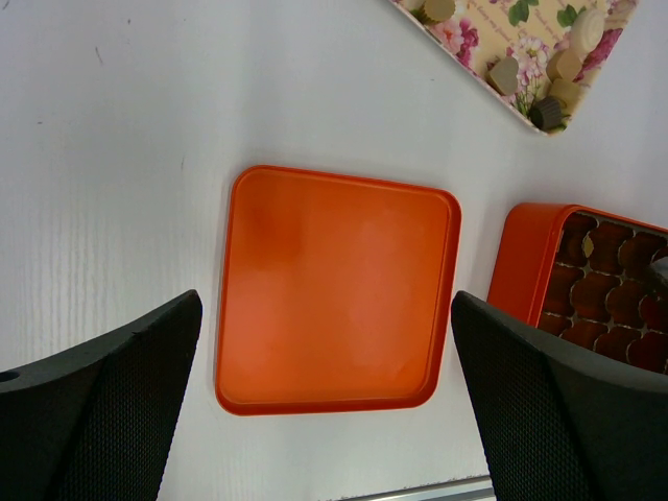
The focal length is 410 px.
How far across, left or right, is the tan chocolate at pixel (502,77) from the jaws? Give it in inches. right 5.5
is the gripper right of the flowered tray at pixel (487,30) no
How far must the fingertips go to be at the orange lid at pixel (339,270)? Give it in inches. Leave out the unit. 6.8
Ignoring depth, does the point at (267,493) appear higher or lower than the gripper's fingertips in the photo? lower
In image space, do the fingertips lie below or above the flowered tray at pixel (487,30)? below
